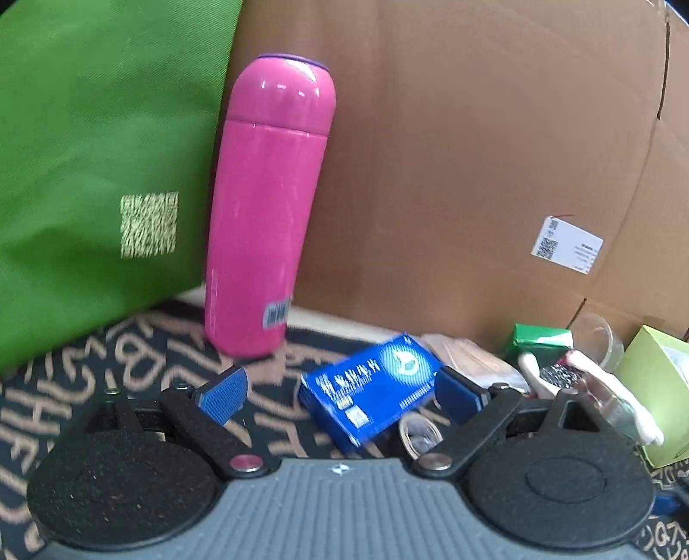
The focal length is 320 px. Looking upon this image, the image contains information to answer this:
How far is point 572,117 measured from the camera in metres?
0.183

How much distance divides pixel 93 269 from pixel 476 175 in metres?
0.283

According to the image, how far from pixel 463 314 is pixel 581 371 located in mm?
128

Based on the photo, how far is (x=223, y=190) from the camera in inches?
6.73

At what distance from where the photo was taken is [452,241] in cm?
25.3

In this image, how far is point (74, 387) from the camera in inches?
5.82

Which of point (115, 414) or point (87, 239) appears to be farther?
point (87, 239)

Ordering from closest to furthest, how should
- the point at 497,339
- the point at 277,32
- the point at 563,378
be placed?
the point at 277,32, the point at 563,378, the point at 497,339

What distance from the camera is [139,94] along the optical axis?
0.437 feet

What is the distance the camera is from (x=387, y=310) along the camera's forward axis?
0.959 ft

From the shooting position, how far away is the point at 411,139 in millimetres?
214

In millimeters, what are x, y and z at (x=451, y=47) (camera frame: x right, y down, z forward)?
(80, -177, 172)

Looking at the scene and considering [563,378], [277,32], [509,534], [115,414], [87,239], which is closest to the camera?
[509,534]

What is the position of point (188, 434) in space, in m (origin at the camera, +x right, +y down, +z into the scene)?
(-0.039, 0.037, 0.069)

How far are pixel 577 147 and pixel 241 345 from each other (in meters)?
0.313

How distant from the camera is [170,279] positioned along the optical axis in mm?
220

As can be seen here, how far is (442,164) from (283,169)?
0.405 feet

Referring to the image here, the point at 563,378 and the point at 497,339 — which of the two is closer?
the point at 563,378

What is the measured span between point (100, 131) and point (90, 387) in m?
0.158

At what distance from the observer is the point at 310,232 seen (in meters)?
0.259

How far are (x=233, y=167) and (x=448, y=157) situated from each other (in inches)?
6.11

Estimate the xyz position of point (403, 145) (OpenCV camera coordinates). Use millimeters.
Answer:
(46, -108, 217)
